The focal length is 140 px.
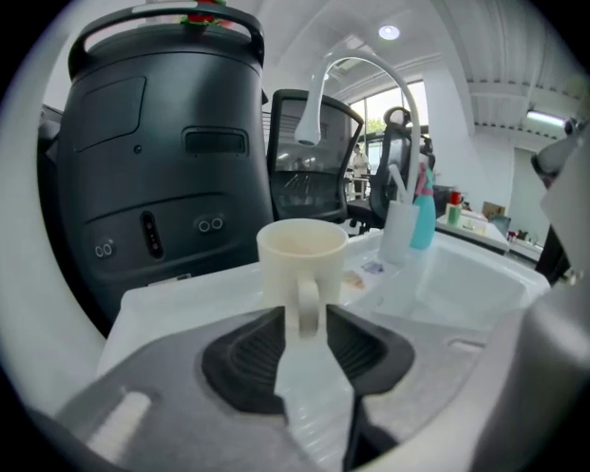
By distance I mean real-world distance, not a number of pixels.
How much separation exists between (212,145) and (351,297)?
13.31 inches

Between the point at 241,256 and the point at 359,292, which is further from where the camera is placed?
the point at 241,256

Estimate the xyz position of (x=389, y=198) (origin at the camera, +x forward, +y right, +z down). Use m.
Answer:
(0.852, 0.639, -0.254)

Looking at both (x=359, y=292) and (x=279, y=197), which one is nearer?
(x=359, y=292)

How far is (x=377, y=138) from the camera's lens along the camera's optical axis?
13.350 feet

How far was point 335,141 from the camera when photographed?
1.959ft

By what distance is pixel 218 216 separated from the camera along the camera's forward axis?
0.864ft

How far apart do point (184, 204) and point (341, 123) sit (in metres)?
0.689

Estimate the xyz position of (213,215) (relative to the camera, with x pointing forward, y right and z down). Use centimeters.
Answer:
(25.7, -15.9, -4.1)

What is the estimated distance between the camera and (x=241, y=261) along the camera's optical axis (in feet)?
1.038

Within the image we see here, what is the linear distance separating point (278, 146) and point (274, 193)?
0.197m

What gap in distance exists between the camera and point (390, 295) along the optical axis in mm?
170

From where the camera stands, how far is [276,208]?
0.622 m

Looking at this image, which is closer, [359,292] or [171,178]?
[359,292]

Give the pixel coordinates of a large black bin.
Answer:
[161,158]

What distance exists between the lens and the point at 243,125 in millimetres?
243

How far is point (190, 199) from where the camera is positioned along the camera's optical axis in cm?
22.5

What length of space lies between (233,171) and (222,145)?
0.176 ft

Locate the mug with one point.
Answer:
(303, 256)
